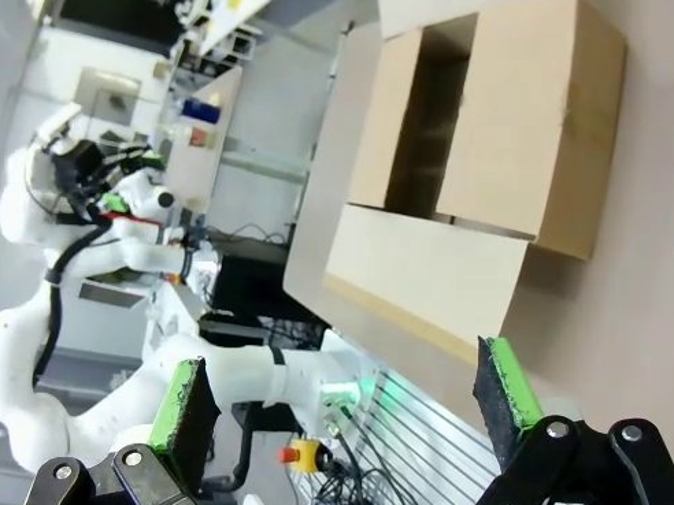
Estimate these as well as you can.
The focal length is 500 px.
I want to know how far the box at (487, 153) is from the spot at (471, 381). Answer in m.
Roughly 0.280 m in a straight line.
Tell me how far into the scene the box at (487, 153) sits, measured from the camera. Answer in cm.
That's 46.8 cm.
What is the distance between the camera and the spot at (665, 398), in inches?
Estimated at 14.4 in.
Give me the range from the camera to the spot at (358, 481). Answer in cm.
The camera is 90.7 cm from the spot at (358, 481).
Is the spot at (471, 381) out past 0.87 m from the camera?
no
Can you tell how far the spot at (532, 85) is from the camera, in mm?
Roughly 433 mm.
